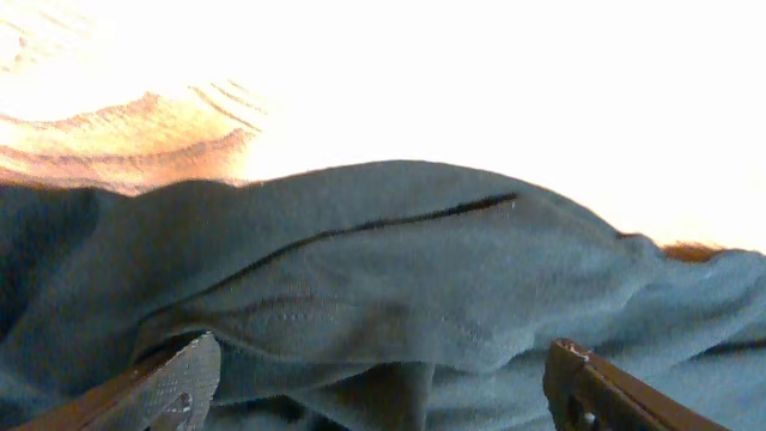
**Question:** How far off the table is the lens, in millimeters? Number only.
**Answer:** 149

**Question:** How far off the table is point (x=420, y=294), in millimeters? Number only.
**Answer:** 24

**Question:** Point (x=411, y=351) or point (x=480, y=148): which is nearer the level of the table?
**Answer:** point (x=480, y=148)

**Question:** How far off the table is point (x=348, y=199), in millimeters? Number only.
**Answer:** 17

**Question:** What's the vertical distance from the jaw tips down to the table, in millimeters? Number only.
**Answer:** 58

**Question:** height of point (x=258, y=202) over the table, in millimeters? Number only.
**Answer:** 19

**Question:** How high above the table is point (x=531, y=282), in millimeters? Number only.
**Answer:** 35

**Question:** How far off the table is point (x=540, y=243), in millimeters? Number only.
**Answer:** 36

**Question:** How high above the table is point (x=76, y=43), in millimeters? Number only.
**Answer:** 0

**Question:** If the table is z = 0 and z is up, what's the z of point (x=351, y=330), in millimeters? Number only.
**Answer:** 22

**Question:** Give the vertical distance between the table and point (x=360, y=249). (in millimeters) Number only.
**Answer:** 22

